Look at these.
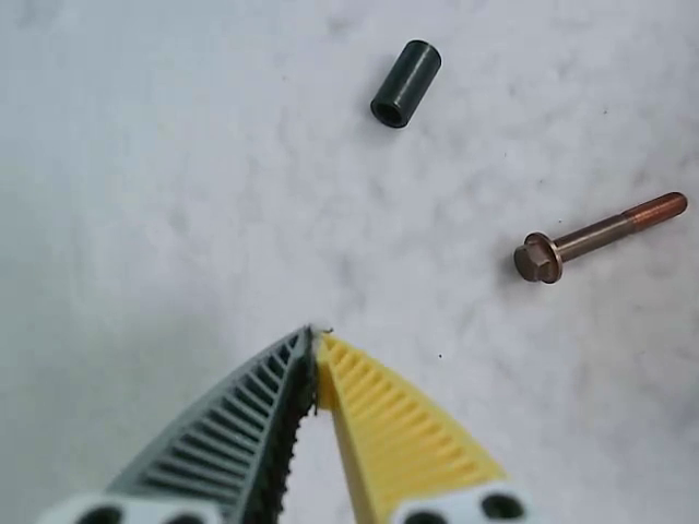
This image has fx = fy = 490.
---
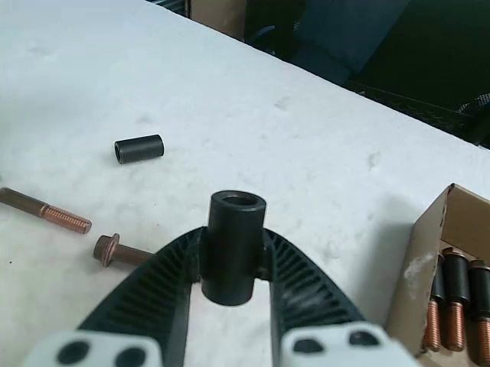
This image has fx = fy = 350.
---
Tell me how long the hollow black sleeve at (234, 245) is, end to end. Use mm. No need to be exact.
approximately 42 millimeters
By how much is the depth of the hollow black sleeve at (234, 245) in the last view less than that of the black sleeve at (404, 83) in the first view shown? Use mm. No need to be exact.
67 millimeters
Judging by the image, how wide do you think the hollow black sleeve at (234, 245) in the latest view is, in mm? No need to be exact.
approximately 21 millimeters
